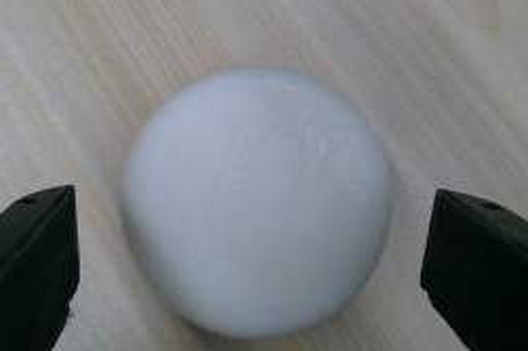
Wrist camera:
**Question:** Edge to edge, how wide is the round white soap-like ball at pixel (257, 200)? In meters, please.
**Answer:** 0.062

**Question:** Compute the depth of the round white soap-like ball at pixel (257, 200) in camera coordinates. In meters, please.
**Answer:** 0.104

